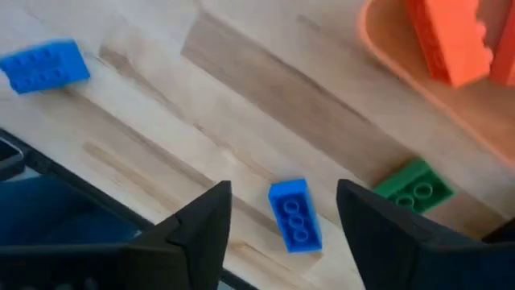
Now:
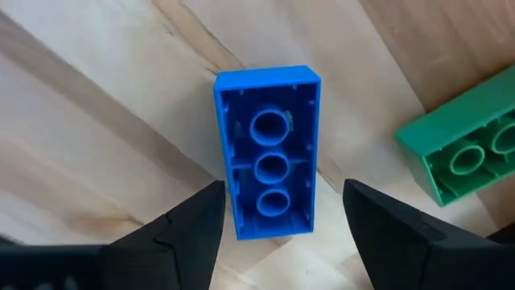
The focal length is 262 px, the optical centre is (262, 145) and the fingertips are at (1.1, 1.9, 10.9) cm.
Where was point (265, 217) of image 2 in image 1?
[299, 242]
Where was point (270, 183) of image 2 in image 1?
[296, 225]
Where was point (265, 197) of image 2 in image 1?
[296, 233]
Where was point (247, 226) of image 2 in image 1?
[292, 245]
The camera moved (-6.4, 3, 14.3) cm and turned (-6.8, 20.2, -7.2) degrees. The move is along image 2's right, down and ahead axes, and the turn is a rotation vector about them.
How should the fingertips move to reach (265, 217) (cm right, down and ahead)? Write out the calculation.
In image 1: (299, 242)
Lens distortion: small
Corrected for the turn = (299, 242) rotated by (6.8, -20.2, 7.2) degrees = (196, 207)
Shift in x = 196 - 265 = -69 px
Pixels from centre = 196 - 262 = -66 px
Depth = (focal length * move right - pixels from centre * move ahead) / shift = (262 * (-6.4) - (-66) * 14.3) / (-69) = (-1676.8 - (-943.8)) / (-69) = -733 / (-69) = 10.6 cm
Right of the camera = (x - centre x) * depth / focal length = (265 - 262) * 10.6 / 262 = 0.1 cm
Down from the camera = (y - centre y) * depth / focal length = (217 - 145) * 10.6 / 262 = 2.9 cm
From the fingertips = (right, down, depth) - fingertips = (0.1, 2.9, 10.6) - (1.1, 1.9, 10.9) = (-1.0, 1.0, -0.3) cm
Between the fingers? yes
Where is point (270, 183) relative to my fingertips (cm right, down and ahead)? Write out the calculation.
In image 1: (296, 225)
Lens distortion: small
Corrected for the turn = (296, 225) rotated by (6.8, -20.2, 7.2) degrees = (195, 191)
Shift in x = 195 - 270 = -75 px
Pixels from centre = 195 - 262 = -67 px
Depth = (focal length * move right - pixels from centre * move ahead) / shift = (262 * (-6.4) - (-67) * 14.3) / (-75) = (-1676.8 - (-958.1)) / (-75) = -718.7 / (-75) = 9.6 cm
Right of the camera = (x - centre x) * depth / focal length = (270 - 262) * 9.6 / 262 = 0.3 cm
Down from the camera = (y - centre y) * depth / focal length = (183 - 145) * 9.6 / 262 = 1.4 cm
From the fingertips = (right, down, depth) - fingertips = (0.3, 1.4, 9.6) - (1.1, 1.9, 10.9) = (-0.8, -0.5, -1.3) cm
Between the fingers? yes
